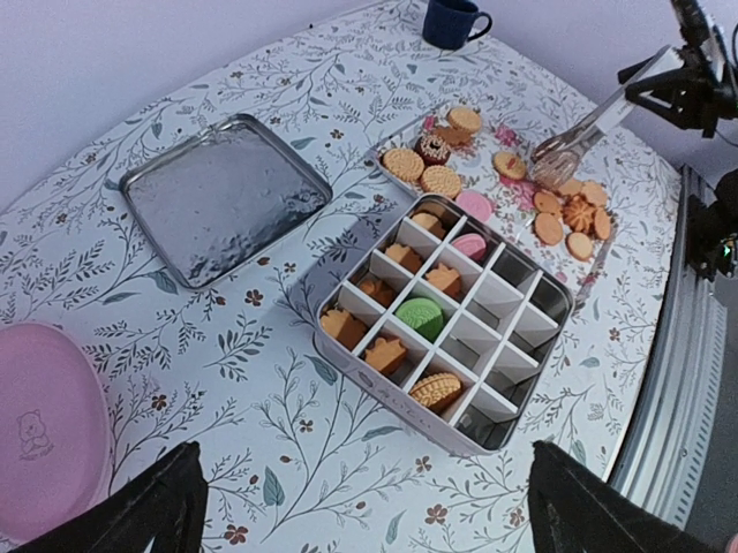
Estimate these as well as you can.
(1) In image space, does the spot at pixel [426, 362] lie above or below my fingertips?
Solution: Above
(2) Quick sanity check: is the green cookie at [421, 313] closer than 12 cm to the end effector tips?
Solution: No
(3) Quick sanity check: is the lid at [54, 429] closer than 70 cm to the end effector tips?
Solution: Yes
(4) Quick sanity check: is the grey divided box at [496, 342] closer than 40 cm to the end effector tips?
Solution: Yes
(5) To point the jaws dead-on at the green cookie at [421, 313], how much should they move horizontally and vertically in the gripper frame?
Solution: Right by 4.6 cm, down by 8.6 cm
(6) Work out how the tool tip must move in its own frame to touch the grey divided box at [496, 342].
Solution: Right by 10.9 cm, down by 10.3 cm, forward by 19.7 cm
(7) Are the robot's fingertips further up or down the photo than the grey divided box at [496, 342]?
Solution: Down
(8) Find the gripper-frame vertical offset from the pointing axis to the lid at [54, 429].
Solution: Down by 14.6 cm
